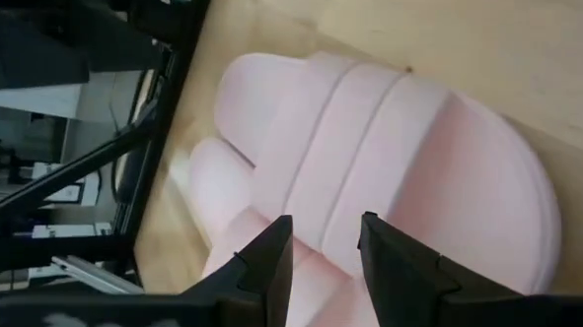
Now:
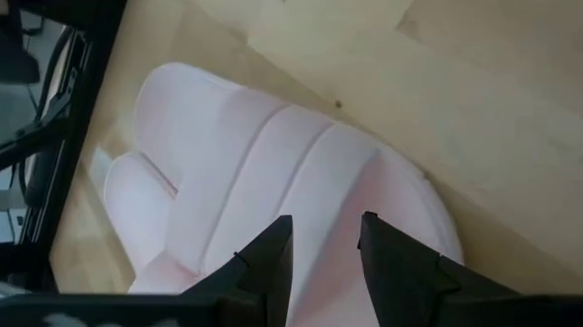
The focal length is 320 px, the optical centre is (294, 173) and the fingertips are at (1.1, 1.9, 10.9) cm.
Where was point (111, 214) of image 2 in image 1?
[193, 196]
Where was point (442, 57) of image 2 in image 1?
[518, 5]
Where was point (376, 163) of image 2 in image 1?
[451, 107]
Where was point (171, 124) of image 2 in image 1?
[247, 107]
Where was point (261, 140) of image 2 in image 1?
[333, 103]
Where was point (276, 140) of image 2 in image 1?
[347, 100]
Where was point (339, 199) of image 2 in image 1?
[413, 148]
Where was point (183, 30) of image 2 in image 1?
[257, 26]
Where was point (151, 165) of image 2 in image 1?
[231, 148]
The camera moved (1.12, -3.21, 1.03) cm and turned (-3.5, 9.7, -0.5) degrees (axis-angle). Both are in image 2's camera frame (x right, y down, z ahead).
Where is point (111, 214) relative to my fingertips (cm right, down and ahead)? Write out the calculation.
Same point in image 1: (193, 196)
Lens distortion: small
Without the rotation = (193, 196) rotated by (3.5, -9.7, 0.5) degrees = (130, 176)
Shift in y = 176 - 214 = -38 px
Pixels from centre = 176 - 173 = 3 px
Depth = (focal length × move down - pixels from centre × move ahead) / shift = (320 × (-3.21) - 3 × 1.03) / (-38) = (-1027.2 - 3.09) / (-38) = -1030.29 / (-38) = 27.1 cm
Right of the camera = (x - centre x) × depth / focal length = (111 - 294) × 27.1 / 320 = -15.5 cm
Down from the camera = (y - centre y) × depth / focal length = (214 - 173) × 27.1 / 320 = 3.5 cm
From the fingertips = (right, down, depth) - fingertips = (-15.5, 3.5, 27.1) - (1.1, 1.9, 10.9) = (-16.6, 1.6, 16.2) cm
Between the fingers? no
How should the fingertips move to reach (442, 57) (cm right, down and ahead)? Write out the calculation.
Same point in image 1: (518, 5)
Lens distortion: small
Without the rotation = (518, 5) rotated by (3.5, -9.7, 0.5) degrees = (452, -1)
Shift in y = -1 - 57 = -58 px
Pixels from centre = -1 - 173 = -174 px
Depth = (focal length × move down - pixels from centre × move ahead) / shift = (320 × (-3.21) - (-174) × 1.03) / (-58) = (-1027.2 - (-179.22)) / (-58) = -847.98 / (-58) = 14.6 cm
Right of the camera = (x - centre x) × depth / focal length = (442 - 294) × 14.6 / 320 = 6.8 cm
Down from the camera = (y - centre y) × depth / focal length = (57 - 173) × 14.6 / 320 = -5.3 cm
From the fingertips = (right, down, depth) - fingertips = (6.8, -5.3, 14.6) - (1.1, 1.9, 10.9) = (5.7, -7.2, 3.7) cm
Between the fingers? no
